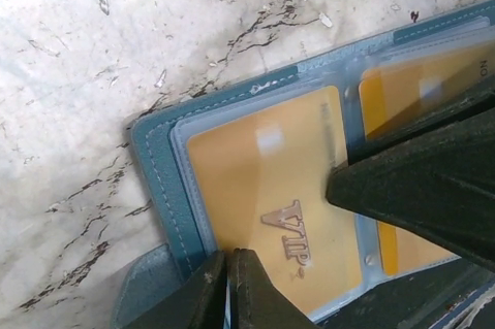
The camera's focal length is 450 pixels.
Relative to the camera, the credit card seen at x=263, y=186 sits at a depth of 148 millimetres.
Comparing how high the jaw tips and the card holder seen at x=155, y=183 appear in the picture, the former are lower.
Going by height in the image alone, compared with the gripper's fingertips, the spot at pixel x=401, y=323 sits lower.
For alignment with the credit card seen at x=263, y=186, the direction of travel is right.
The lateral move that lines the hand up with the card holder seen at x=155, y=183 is 21 millimetres to the left.
